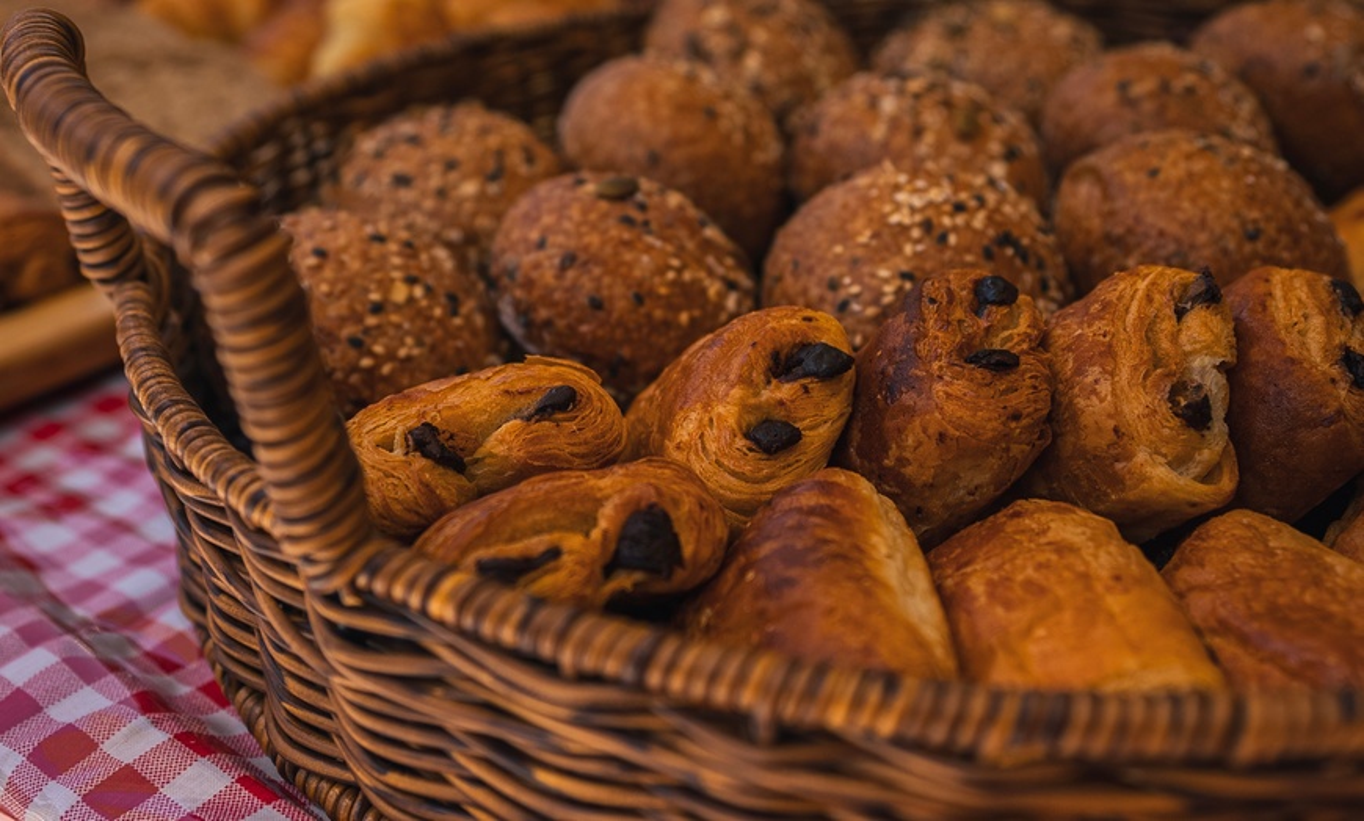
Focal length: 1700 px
Estimate depth: the pain au chocolat located at (482, 437).
47.4 cm
